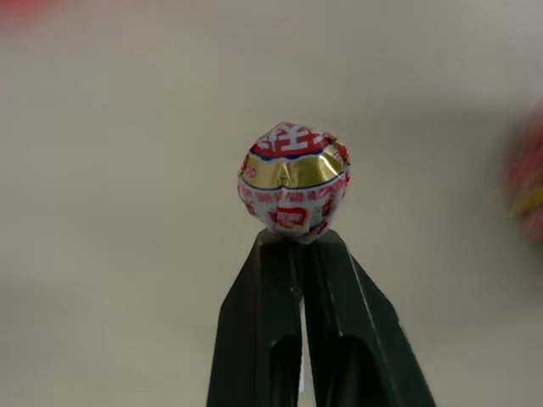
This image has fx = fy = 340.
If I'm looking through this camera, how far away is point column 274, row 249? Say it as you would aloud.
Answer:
seven centimetres
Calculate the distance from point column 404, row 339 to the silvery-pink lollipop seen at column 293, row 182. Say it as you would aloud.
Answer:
four centimetres
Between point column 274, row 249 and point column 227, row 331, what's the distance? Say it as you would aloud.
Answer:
two centimetres
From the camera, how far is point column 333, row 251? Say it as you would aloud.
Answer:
seven centimetres
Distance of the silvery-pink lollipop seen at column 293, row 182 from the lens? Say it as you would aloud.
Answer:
seven centimetres
